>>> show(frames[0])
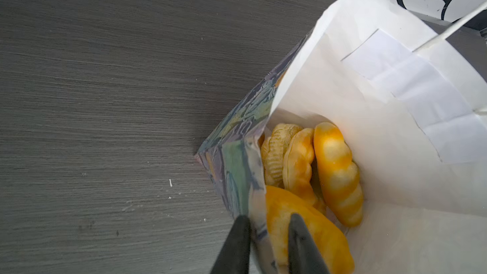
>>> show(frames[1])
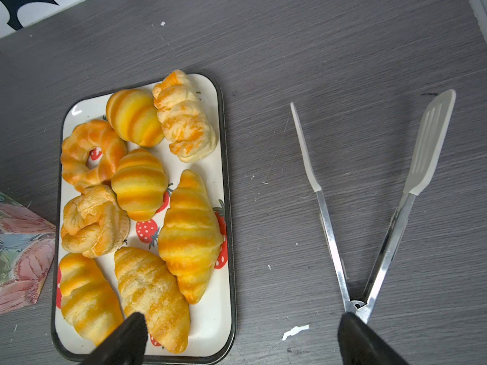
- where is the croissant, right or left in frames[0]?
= right
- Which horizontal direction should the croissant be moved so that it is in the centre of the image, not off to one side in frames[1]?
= right
